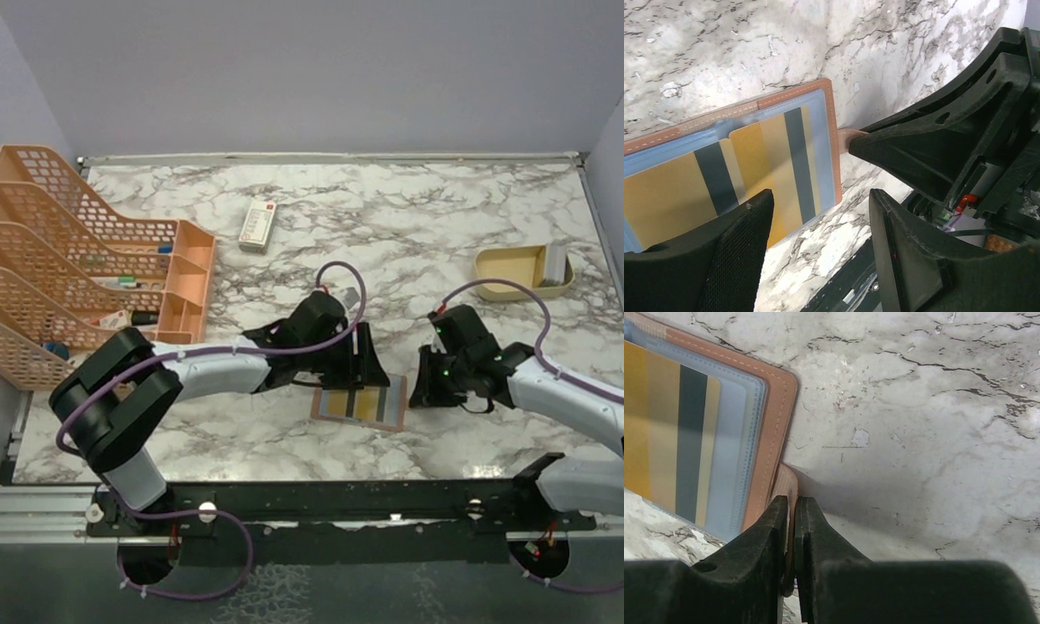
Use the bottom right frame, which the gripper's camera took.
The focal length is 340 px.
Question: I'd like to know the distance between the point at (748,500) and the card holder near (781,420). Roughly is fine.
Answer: That's roughly 5 centimeters.

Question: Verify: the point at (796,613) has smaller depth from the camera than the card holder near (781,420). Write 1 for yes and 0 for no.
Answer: 0

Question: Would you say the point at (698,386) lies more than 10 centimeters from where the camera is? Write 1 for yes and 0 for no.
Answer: 1

